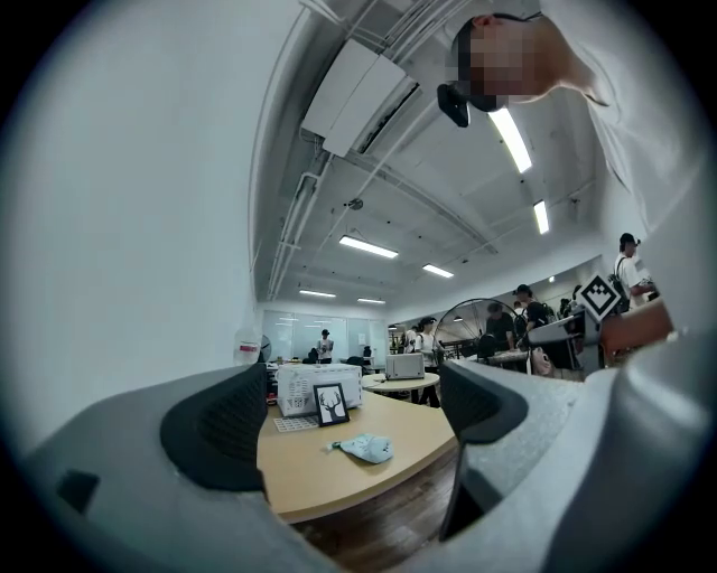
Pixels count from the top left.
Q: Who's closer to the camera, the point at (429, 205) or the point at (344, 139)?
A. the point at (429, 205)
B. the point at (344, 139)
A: B. the point at (344, 139)
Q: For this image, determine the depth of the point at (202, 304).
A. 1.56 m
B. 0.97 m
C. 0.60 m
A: C. 0.60 m
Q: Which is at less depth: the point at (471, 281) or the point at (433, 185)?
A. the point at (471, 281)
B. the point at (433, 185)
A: B. the point at (433, 185)
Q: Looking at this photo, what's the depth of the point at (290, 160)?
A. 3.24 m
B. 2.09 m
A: B. 2.09 m
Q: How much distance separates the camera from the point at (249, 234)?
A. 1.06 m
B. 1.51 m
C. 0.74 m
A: B. 1.51 m
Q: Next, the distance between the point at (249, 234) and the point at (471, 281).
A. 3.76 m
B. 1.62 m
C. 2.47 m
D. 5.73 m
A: D. 5.73 m
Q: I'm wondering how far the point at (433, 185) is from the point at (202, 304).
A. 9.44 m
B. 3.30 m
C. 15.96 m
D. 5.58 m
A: B. 3.30 m
